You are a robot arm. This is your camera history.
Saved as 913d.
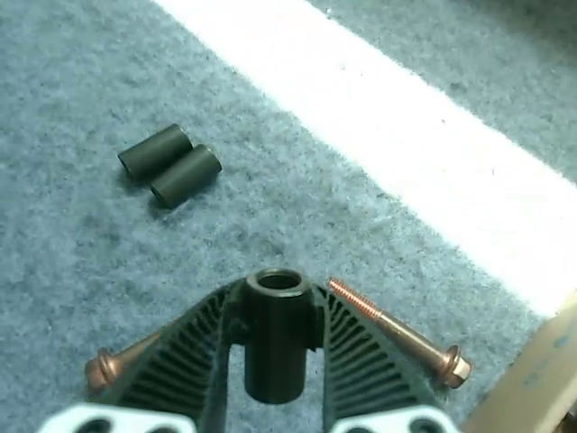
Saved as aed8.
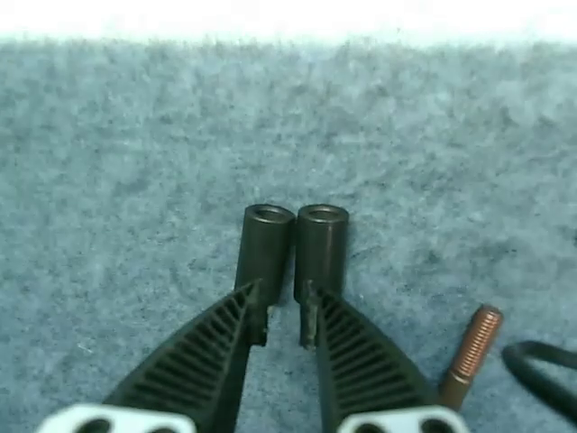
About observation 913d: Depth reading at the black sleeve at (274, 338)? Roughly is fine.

11 cm.

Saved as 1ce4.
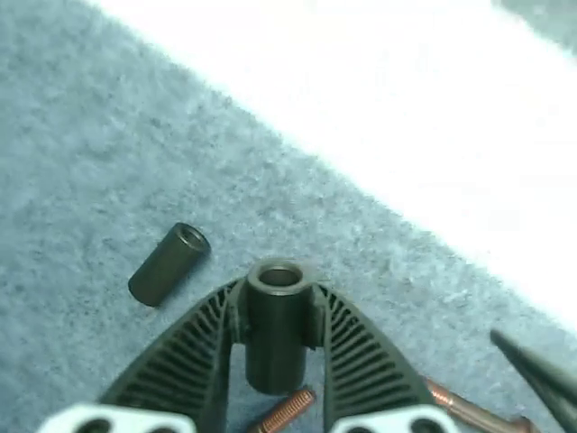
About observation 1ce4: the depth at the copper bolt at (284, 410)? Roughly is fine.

19 cm.

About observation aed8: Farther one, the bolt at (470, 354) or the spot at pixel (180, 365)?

The bolt at (470, 354).

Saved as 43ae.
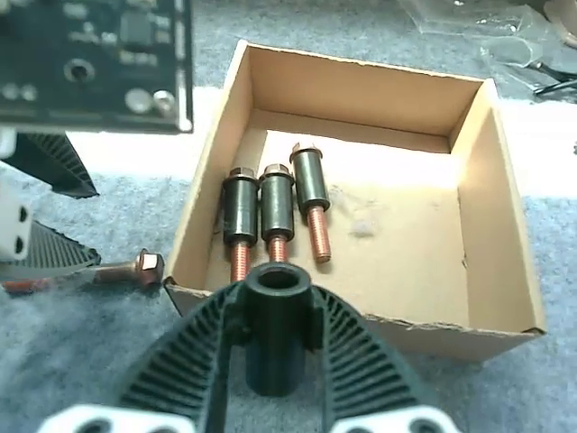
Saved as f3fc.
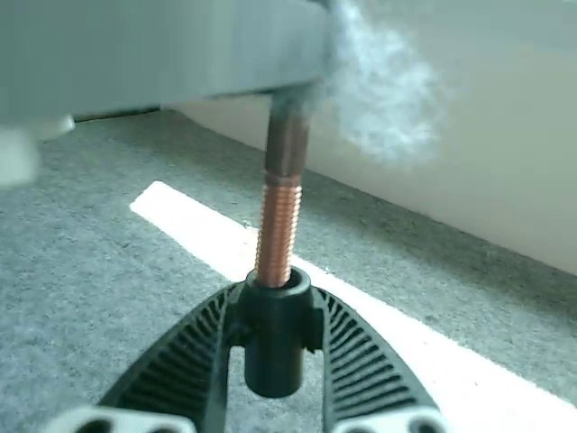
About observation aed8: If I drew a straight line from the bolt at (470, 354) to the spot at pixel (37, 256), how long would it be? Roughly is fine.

18 cm.

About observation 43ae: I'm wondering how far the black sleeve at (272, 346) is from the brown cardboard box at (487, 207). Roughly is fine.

15 cm.

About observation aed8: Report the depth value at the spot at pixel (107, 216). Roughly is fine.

16 cm.

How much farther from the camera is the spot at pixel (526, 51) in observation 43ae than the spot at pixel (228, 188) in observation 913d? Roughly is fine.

13 cm.

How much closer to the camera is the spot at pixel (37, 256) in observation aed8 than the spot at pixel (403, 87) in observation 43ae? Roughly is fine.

8 cm.

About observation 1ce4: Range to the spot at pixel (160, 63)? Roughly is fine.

16 cm.

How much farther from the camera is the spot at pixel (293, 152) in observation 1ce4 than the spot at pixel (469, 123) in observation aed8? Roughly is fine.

4 cm.

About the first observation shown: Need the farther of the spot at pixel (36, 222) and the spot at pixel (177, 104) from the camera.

The spot at pixel (177, 104).

